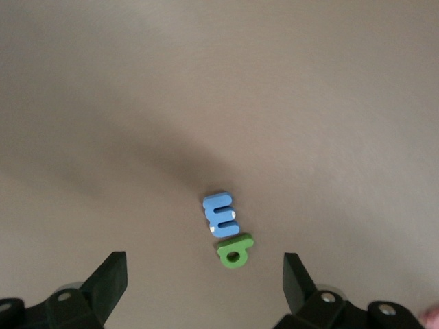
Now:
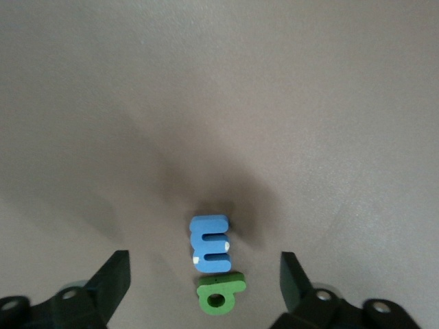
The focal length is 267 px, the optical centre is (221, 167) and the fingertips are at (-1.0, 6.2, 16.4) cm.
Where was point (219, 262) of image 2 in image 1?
[230, 228]
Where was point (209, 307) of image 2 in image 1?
[229, 263]
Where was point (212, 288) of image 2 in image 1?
[228, 248]
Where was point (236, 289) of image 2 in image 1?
[246, 245]
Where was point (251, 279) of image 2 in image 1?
[257, 237]
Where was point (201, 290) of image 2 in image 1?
[220, 251]
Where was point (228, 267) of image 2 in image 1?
[238, 230]
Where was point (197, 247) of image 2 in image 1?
[211, 219]
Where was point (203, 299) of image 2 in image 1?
[223, 257]
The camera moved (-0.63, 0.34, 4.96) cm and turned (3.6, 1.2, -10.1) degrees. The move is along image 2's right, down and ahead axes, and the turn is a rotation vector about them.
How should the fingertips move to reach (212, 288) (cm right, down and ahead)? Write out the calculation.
Match in image 1: (228, 248)
Lens distortion: small
With the camera's turn undone = (228, 248) rotated by (-3.6, -1.2, 10.1) degrees = (206, 266)
Parallax in y = 266 − 288 = -22 px
Pixels from centre = 266 − 167 = 99 px
Depth = (focal length × move down − pixels from centre × move ahead) / parallax = (267 × 0.34 − 99 × 4.96) / (-22) = (90.78 − 491.04) / (-22) = -400.26 / (-22) = 18.2 cm
Right of the camera ≈ -0.6 cm
Down from the camera ≈ 8.4 cm
Offset = (right, down, depth) − fingertips = (-0.6, 8.4, 18.2) − (-1.0, 6.2, 16.4) = (0.4, 2.2, 1.8) cm
Between the fingers? no
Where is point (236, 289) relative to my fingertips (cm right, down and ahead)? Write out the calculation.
Match in image 1: (246, 245)
Lens distortion: small
With the camera's turn undone = (246, 245) rotated by (-3.6, -1.2, 10.1) degrees = (225, 266)
Parallax in y = 266 − 289 = -23 px
Pixels from centre = 266 − 167 = 99 px
Depth = (focal length × move down − pixels from centre × move ahead) / parallax = (267 × 0.34 − 99 × 4.96) / (-23) = (90.78 − 491.04) / (-23) = -400.26 / (-23) = 17.4 cm
Right of the camera = (x − centre x) × depth / focal length = (236 − 221) × 17.4 / 267 = 1.0 cm
Down from the camera = (y − centre y) × depth / focal length = (289 − 167) × 17.4 / 267 = 8.0 cm
Offset = (right, down, depth) − fingertips = (1.0, 8.0, 17.4) − (-1.0, 6.2, 16.4) = (2.0, 1.8, 1.0) cm
Between the fingers? no
